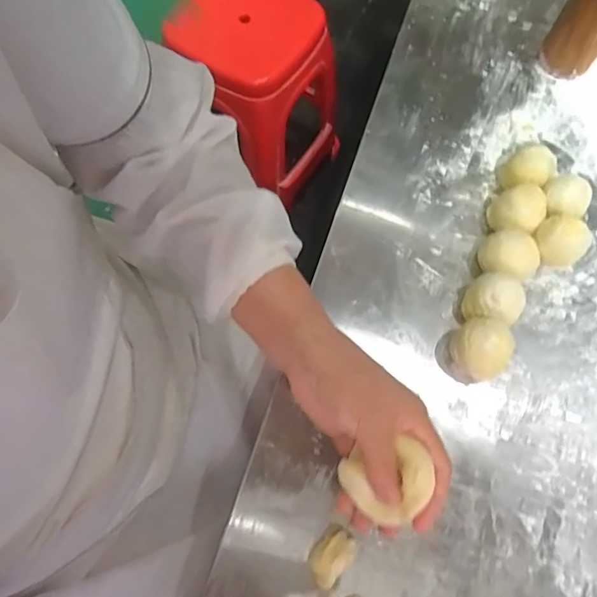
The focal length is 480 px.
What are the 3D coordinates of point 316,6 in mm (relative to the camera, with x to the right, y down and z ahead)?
(37, -611, 1006)

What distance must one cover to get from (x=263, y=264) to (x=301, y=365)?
0.077m

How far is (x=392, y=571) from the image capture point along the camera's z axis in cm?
39.3

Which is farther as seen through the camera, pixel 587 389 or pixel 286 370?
pixel 587 389

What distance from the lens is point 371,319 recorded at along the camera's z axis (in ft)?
1.510

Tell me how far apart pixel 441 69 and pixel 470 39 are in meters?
0.065

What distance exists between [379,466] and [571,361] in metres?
0.244

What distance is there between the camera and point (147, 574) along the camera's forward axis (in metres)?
0.448

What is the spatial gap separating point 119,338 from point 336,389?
184 millimetres

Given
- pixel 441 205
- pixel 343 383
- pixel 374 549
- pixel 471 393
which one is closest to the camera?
pixel 343 383

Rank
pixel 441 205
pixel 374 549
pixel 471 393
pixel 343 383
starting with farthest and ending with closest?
1. pixel 441 205
2. pixel 471 393
3. pixel 374 549
4. pixel 343 383

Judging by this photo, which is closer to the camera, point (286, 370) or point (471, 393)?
point (286, 370)

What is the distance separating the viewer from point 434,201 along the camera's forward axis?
50.8 cm

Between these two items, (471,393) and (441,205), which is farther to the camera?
(441,205)

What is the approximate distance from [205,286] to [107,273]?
98mm

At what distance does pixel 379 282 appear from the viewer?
0.470 meters

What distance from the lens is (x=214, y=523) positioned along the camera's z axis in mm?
478

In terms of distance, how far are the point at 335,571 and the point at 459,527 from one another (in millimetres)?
113

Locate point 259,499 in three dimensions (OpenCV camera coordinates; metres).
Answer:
(-0.033, 0.170, 0.406)

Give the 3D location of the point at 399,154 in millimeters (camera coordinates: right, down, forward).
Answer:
(111, -159, 529)

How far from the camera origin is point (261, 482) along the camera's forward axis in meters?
0.409

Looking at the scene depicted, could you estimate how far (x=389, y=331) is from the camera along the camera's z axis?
45.8 centimetres

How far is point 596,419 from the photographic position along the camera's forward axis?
43.8cm
